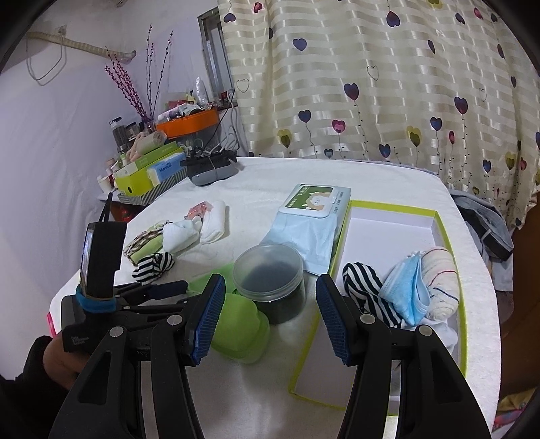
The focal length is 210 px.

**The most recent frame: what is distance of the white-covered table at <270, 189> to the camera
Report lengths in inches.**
18.0 inches

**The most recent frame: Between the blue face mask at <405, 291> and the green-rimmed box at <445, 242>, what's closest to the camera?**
The blue face mask

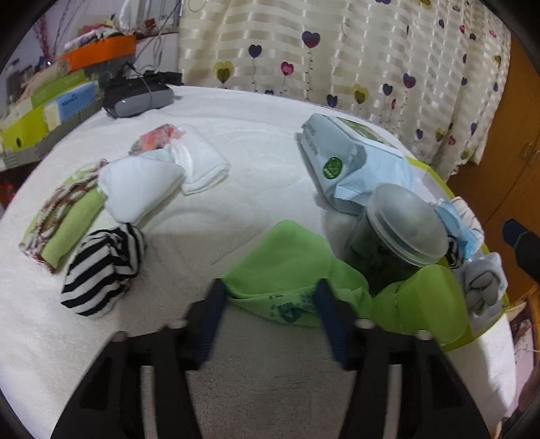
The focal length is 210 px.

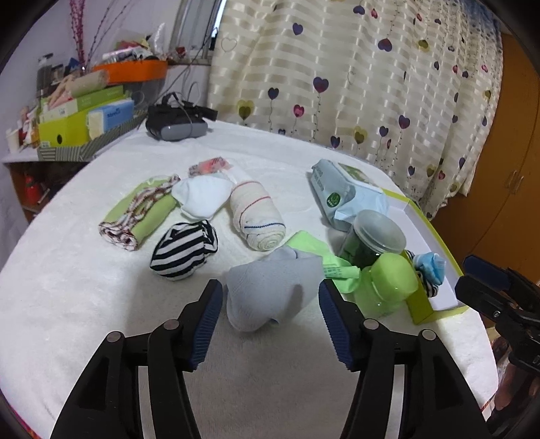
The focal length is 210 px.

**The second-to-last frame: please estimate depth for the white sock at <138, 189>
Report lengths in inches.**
4.8 inches

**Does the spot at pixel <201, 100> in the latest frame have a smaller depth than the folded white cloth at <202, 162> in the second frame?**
No

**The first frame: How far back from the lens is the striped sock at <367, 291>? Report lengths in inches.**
7.2 inches

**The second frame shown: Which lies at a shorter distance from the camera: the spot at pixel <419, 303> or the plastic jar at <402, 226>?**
The spot at pixel <419, 303>

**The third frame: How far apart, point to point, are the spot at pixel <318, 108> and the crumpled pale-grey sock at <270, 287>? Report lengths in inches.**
30.2 inches

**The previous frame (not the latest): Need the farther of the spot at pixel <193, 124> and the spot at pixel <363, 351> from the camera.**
The spot at pixel <193, 124>

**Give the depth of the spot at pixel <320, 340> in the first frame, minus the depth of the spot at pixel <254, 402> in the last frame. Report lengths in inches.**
2.6 inches

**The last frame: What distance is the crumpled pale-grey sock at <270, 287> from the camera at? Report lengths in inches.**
5.7 inches

